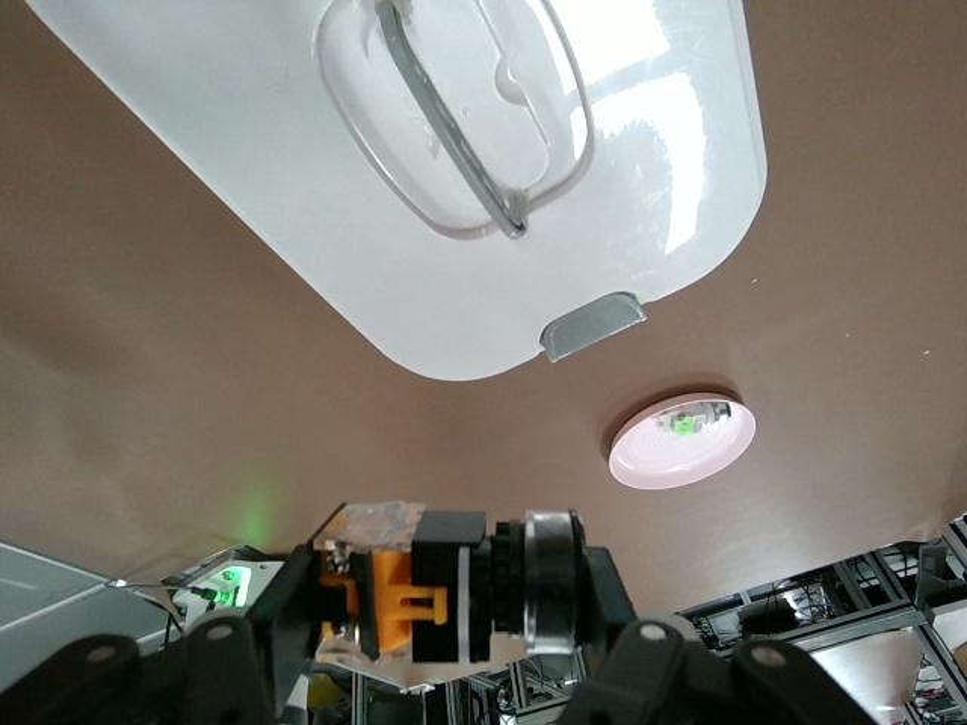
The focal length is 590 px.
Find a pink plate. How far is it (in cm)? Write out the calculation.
Position in the image: (667, 449)
Endpoints: (610, 464), (753, 416)
Size in the image = √((753 - 610)² + (464 - 416)²) = 151 px
Actual size ≈ 18.0 cm
Distance = focal length · actual size / size in the image = 590 · 18.0 / 151 = 70.3 cm
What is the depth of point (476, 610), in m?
0.14
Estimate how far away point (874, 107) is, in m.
0.44
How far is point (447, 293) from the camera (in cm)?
32.2
